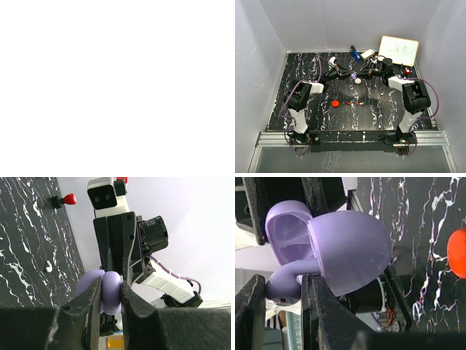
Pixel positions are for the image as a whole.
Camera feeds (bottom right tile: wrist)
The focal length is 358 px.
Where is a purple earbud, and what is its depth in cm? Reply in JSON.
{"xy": [278, 284], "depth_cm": 13.8}
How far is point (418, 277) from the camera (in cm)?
50.2
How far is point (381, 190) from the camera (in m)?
0.637
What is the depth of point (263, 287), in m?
0.128
